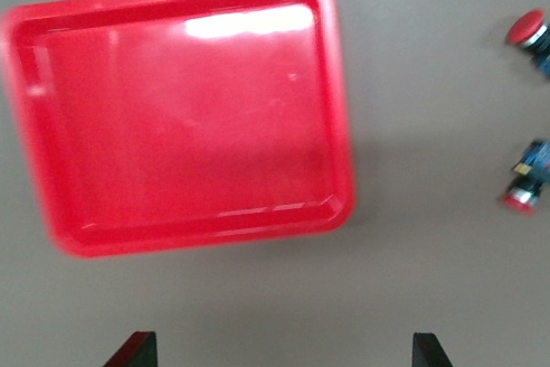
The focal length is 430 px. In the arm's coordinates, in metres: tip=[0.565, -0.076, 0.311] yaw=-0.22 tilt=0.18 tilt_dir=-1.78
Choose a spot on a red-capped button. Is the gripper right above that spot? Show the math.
Red-capped button: pixel (529, 22)
Going straight down, the gripper lands at: (302, 156)
Offset right in the image ≈ 0.230 m
Offset up in the image ≈ 0.134 m
Image right, in the arm's axes = (cos(yaw), sin(yaw)) = (cos(-0.22), sin(-0.22)) = (0.976, -0.218)
Image up, in the arm's axes = (-sin(yaw), cos(yaw)) = (0.218, 0.976)
Move = offset right * image right + offset up * image up = 0.230 * (0.976, -0.218) + 0.134 * (0.218, 0.976) = (0.254, 0.081) m
Goal = tip + move = (0.565, -0.076) + (0.254, 0.081) = (0.819, 0.005) m
Distance to move = sqrt(0.254^2 + 0.081^2) = 0.267 m
Lined up (within 0.02 m)? 0.267 >= 0.02, so no
